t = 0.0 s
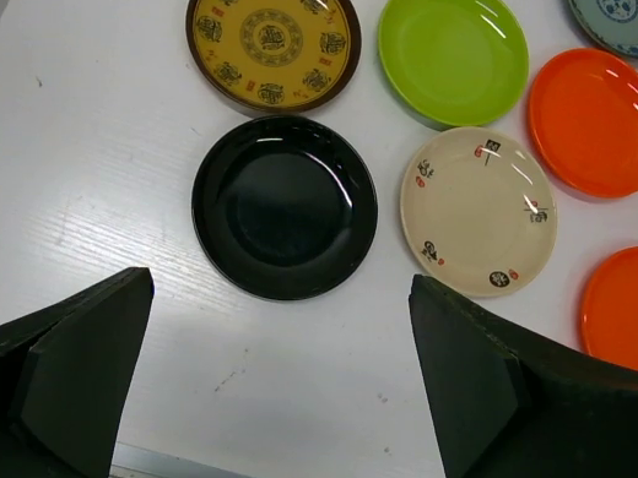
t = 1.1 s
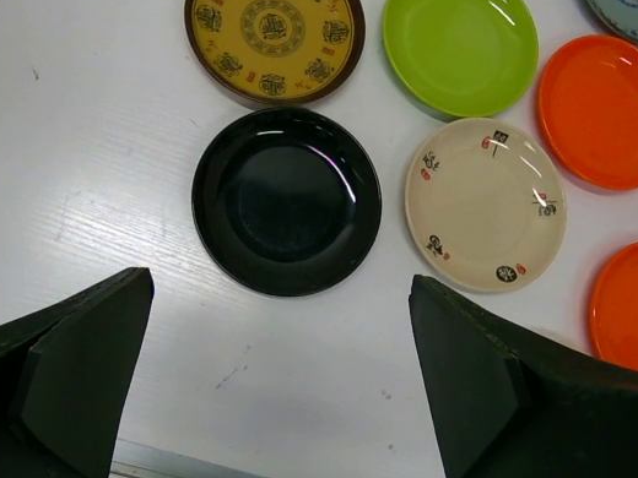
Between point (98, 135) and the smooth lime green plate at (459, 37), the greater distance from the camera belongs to the smooth lime green plate at (459, 37).
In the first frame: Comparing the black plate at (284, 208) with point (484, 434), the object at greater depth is the black plate at (284, 208).
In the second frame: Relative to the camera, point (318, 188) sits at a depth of 39.3 cm.
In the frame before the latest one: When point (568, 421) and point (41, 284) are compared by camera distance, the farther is point (41, 284).
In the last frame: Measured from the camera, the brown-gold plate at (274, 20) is 40.3 cm away.
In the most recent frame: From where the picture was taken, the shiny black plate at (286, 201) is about 38.6 cm away.
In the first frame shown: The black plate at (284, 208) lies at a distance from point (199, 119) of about 10.2 cm.
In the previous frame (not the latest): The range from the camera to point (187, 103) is 39.1 cm.
